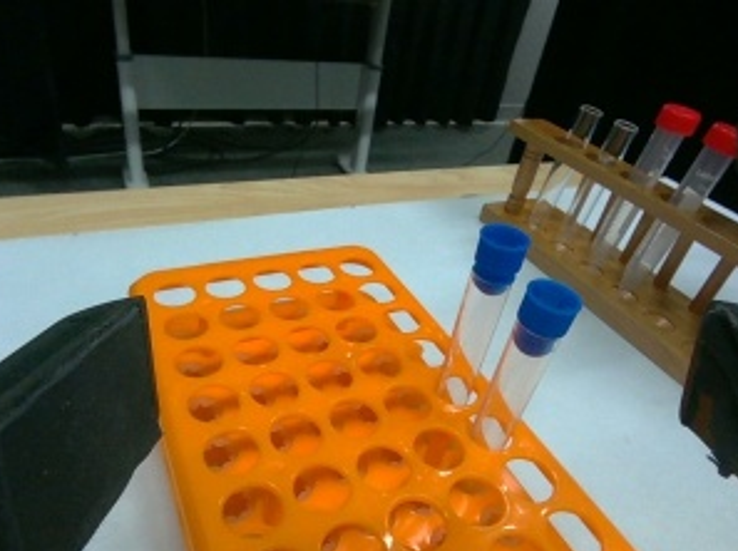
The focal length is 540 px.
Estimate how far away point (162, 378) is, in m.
0.197
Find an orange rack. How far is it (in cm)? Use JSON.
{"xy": [344, 495], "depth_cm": 17.2}
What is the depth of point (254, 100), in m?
1.704
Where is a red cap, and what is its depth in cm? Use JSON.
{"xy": [677, 117], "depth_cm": 30.3}
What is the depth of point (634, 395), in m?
0.303
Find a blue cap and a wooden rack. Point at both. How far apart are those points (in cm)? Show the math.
Blue cap: pixel (505, 241), depth ≈ 17.6 cm
Wooden rack: pixel (654, 316), depth ≈ 34.8 cm
Difference in the image plane ≈ 14.4 cm
Depth difference = 34.8 − 17.6 = 17.2 cm
Distance = √(difference in the image plane² + depth difference²) = √(14.4² + 17.2²) = 22.4 cm
